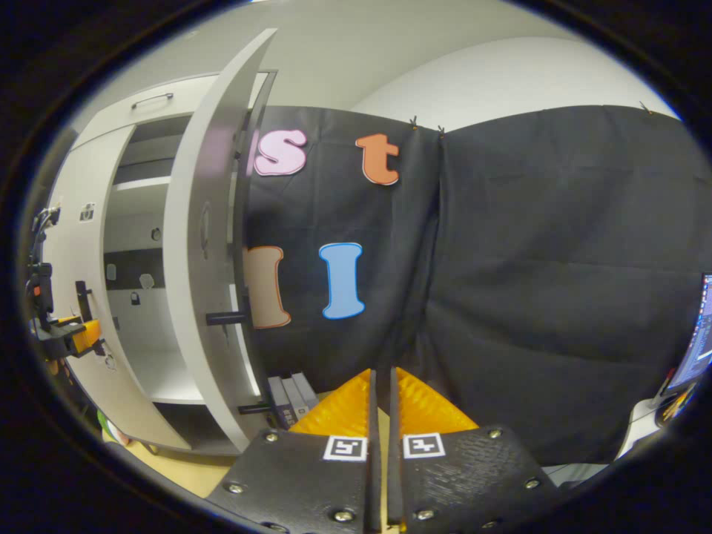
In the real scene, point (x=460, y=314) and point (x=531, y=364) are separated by 369mm, point to point.
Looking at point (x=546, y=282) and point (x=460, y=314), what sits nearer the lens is point (x=546, y=282).
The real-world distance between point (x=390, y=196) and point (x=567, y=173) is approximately 704mm.
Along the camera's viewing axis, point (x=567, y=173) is 484mm out.
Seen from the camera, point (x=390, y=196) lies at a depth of 949mm.
